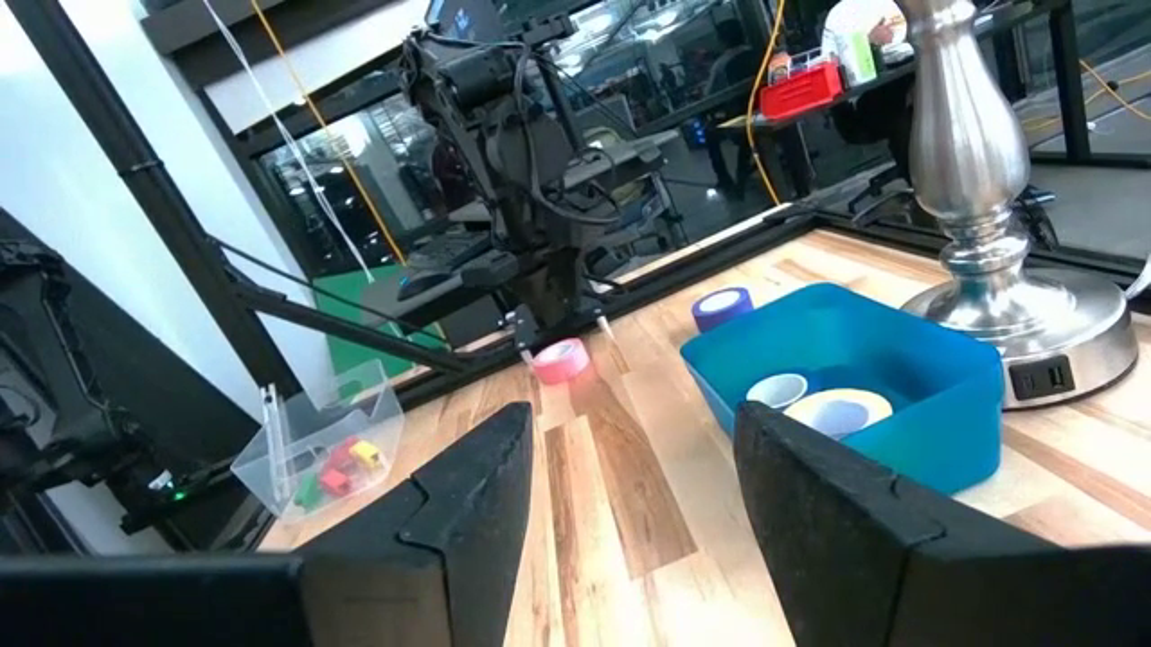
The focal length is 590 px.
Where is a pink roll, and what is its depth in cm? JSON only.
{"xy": [562, 360], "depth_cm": 65.1}
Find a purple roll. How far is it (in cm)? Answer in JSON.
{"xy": [722, 299], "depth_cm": 61.6}
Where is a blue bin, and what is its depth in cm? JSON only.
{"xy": [829, 333], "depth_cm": 45.1}
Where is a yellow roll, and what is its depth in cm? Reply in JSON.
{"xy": [837, 412], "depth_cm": 33.1}
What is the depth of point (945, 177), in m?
0.337
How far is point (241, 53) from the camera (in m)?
2.768
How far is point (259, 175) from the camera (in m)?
3.140
